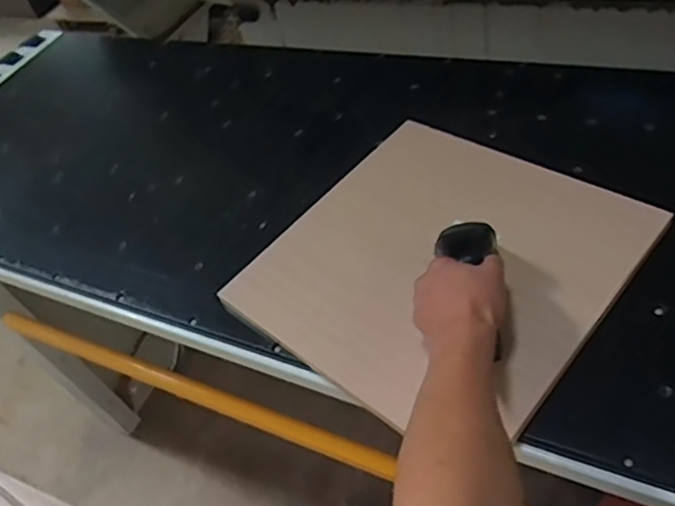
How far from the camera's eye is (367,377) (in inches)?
24.31

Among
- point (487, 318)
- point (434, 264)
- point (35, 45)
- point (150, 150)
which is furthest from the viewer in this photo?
point (35, 45)

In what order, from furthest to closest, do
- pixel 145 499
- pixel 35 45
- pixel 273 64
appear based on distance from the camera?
pixel 145 499, pixel 35 45, pixel 273 64

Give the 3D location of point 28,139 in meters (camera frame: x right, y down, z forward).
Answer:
(-0.592, -0.218, 1.185)

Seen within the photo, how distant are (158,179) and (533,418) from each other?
0.674 metres

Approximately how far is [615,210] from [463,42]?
0.753 meters

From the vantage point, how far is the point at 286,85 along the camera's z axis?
110.6 centimetres

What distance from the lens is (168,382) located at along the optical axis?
38.04 inches

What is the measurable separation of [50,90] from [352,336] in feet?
3.307

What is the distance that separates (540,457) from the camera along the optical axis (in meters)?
0.567

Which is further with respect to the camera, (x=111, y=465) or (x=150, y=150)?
(x=111, y=465)

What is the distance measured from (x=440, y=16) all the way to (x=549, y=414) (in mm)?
979

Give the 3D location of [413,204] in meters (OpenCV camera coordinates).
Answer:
(0.099, -0.062, 0.784)

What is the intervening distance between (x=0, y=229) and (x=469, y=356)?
0.834 metres

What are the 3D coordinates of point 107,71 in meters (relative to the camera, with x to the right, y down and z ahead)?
(-0.493, -0.390, 1.321)

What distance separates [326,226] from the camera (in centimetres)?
79.8

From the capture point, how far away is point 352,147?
914 mm

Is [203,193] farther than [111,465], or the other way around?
[111,465]

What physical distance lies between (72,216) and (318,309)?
0.500 m

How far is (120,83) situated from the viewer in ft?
4.114

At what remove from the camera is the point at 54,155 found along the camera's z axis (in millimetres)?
1123

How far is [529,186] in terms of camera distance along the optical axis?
2.411 ft

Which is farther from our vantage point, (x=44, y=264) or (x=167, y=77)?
(x=167, y=77)
